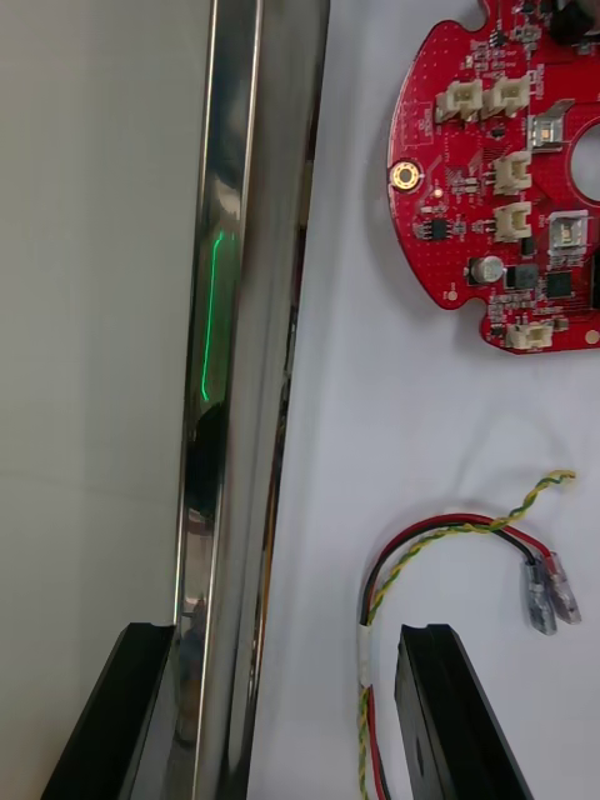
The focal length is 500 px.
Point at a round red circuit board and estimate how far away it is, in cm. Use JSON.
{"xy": [484, 143], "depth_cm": 11.5}
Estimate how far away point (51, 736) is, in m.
0.203
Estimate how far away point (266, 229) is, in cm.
12.1
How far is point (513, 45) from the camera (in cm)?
11.2
